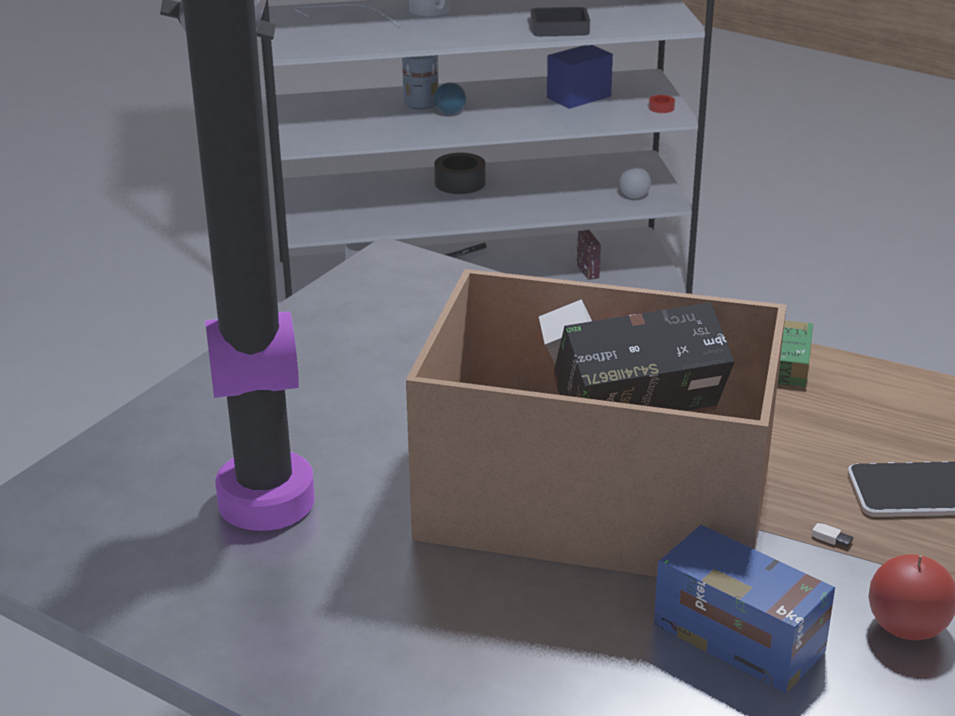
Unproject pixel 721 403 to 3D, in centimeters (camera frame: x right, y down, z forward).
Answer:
(23.0, 4.3, 144.6)

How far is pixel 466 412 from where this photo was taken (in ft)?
4.210

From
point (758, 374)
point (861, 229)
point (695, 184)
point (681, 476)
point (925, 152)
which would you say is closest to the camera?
point (681, 476)

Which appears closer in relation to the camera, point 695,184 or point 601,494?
point 601,494

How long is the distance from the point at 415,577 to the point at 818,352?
21.95 inches

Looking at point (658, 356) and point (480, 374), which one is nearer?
point (658, 356)

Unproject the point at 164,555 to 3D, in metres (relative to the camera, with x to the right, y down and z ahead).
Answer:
(-0.277, 0.175, 1.356)

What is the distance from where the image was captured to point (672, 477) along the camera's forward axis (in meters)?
1.267

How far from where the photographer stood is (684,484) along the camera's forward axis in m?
1.268

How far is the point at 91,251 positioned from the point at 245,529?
227.7cm

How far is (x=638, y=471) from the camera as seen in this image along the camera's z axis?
127.2 centimetres

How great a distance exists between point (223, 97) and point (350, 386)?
1.660 feet

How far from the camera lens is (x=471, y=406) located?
1.279m

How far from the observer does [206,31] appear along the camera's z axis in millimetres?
1105

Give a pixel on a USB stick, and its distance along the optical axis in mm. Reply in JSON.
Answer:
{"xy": [832, 535], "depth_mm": 1357}

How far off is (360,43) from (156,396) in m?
1.548

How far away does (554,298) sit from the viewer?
1.431 m

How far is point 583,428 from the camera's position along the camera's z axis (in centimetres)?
126.3
